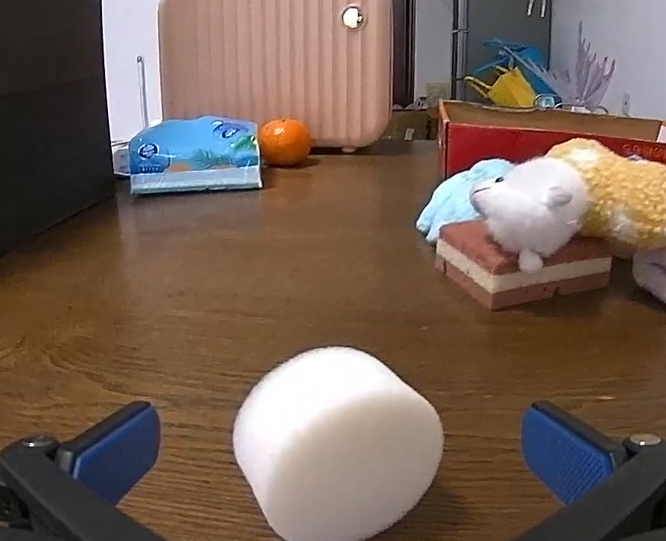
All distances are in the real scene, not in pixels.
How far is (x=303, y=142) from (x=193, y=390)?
1.483 feet

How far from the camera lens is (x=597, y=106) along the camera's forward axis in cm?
221.1

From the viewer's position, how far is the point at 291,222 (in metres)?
0.472

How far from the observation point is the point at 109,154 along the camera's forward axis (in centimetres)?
54.3

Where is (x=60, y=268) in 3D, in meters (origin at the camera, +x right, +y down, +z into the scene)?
(-0.201, -0.002, 0.386)

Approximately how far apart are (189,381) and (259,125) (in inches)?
20.18

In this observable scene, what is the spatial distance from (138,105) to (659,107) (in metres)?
2.493

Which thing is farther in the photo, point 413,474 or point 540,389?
point 540,389

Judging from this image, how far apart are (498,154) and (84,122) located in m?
0.400

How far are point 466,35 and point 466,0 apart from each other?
0.207m

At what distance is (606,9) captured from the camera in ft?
6.654

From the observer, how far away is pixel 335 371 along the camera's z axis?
0.527 feet

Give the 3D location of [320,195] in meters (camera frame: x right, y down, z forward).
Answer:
(-0.013, -0.073, 0.553)

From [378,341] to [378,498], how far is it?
0.139 meters

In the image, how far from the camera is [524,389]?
249 millimetres

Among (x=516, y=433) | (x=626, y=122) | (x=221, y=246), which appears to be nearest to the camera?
(x=516, y=433)

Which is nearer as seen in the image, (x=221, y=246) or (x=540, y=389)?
(x=540, y=389)

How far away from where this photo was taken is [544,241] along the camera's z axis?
29.6 centimetres

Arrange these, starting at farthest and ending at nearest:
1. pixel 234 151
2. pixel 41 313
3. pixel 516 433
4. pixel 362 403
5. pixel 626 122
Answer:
pixel 626 122
pixel 234 151
pixel 41 313
pixel 516 433
pixel 362 403

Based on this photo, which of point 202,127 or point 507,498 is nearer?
point 507,498

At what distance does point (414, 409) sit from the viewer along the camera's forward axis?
0.518 feet

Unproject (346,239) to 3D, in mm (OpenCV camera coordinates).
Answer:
(10, -24, 434)

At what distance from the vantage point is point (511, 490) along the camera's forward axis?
0.626 feet
